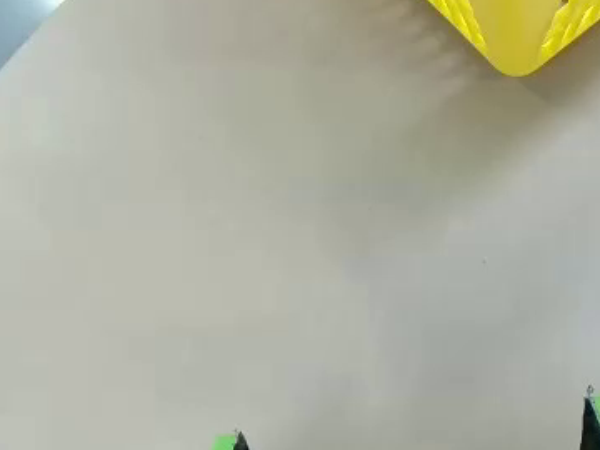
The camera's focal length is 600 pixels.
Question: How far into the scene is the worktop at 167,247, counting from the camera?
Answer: approx. 28.6 cm

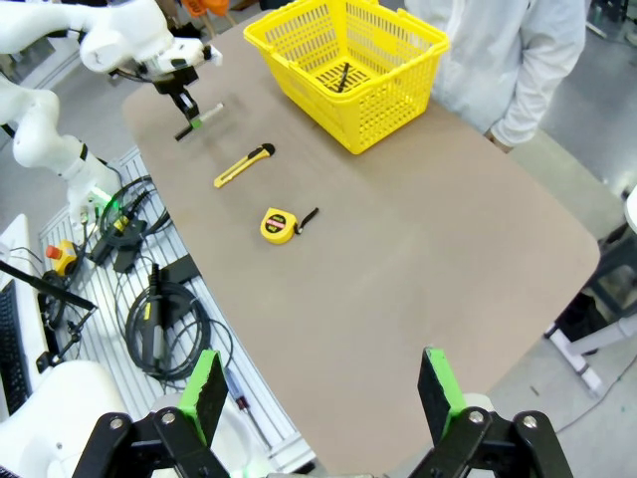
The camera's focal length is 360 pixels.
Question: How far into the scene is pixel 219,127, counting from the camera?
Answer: approx. 79.7 cm

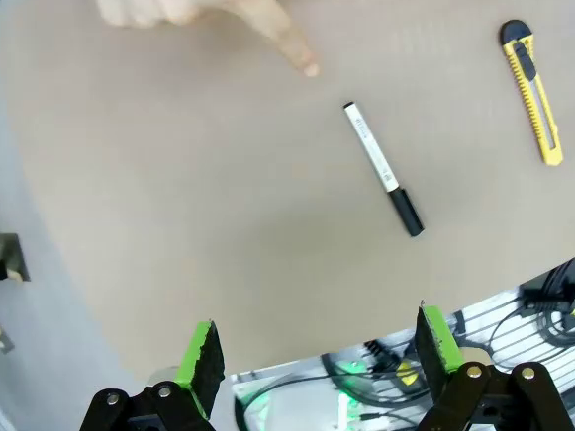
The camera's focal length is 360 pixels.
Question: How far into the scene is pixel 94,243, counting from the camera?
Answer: approx. 40.0 cm

